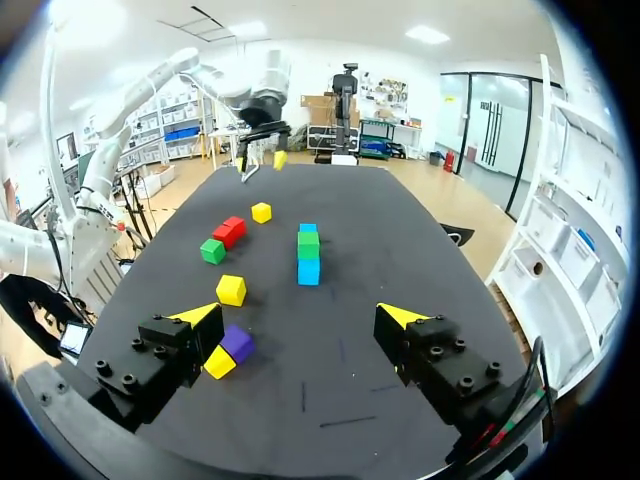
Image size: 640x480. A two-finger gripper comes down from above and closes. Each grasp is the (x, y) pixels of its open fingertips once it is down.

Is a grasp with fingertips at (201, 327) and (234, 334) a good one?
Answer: No

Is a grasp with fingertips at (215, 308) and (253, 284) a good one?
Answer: Yes

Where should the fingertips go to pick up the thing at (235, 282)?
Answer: [[209, 309], [255, 281]]

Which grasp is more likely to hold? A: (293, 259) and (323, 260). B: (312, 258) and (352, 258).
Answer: A

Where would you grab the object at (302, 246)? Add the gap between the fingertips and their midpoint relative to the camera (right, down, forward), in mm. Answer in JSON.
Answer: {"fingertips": [[291, 258], [325, 259]], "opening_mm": 50, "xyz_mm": [4, 39, 310]}

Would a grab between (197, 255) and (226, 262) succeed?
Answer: Yes

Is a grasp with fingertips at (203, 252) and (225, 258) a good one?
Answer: Yes

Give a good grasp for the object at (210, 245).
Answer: [[196, 253], [230, 260]]

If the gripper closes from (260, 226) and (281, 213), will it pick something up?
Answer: No

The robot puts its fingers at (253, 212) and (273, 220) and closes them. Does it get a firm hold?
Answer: Yes

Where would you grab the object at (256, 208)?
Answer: [[250, 216], [273, 217]]

